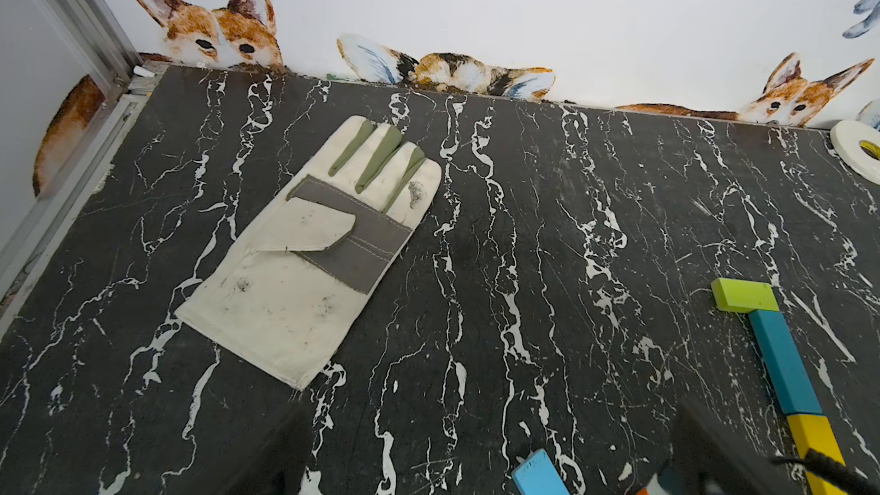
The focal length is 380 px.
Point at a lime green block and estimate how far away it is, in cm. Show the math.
Location: (740, 296)
Edge pixels: (713, 293), (775, 300)
Size in pixels = sqrt((775 - 713)^2 + (300 - 293)^2) = 62 px
Real size ≈ 6.8 cm
Depth = focal length * real size / size in pixels = 380 * 6.8 / 62 = 41.7 cm
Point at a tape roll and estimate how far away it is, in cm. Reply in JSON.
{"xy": [871, 154], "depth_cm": 59.2}
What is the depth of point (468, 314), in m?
0.346
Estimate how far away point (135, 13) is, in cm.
42.7
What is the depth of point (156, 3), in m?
0.421
